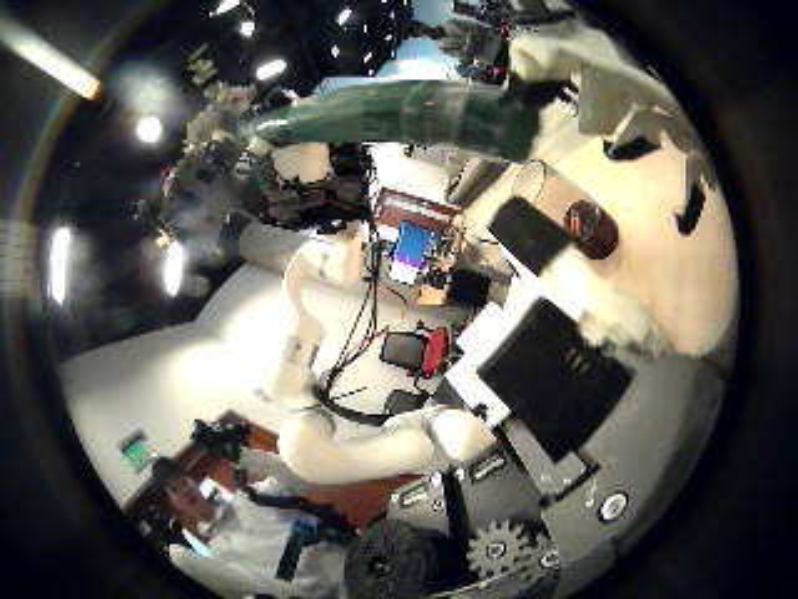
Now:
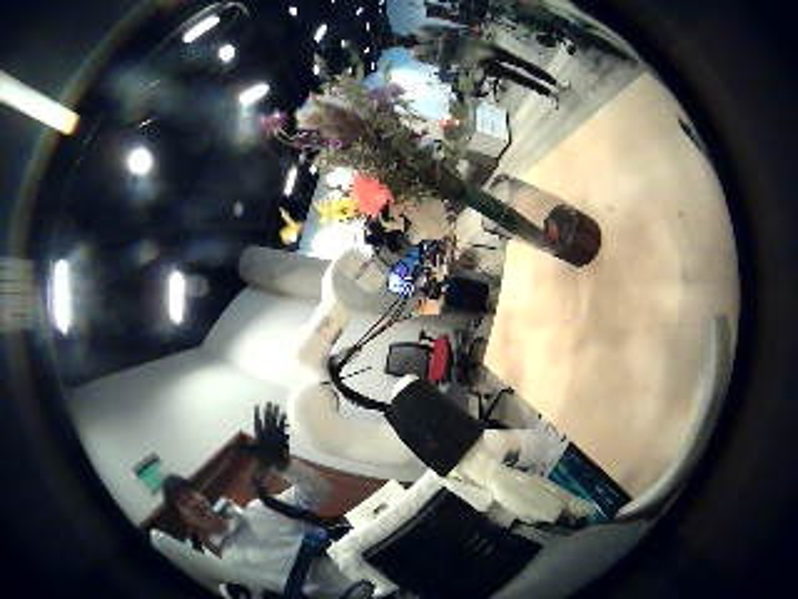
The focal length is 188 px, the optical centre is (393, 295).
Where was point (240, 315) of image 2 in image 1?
[238, 293]
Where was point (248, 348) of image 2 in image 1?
[244, 327]
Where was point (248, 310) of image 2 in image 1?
[246, 288]
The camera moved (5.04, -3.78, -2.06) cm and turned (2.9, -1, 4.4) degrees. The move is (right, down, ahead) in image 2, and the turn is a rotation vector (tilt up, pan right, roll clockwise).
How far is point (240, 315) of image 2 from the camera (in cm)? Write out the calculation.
Match in image 1: (238, 293)
Lens distortion: too large to triangulate
Depth by eye ≈ 214.0 cm
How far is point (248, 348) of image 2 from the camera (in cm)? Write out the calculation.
Match in image 1: (244, 327)
Lens distortion: too large to triangulate
Depth by eye ≈ 181.3 cm
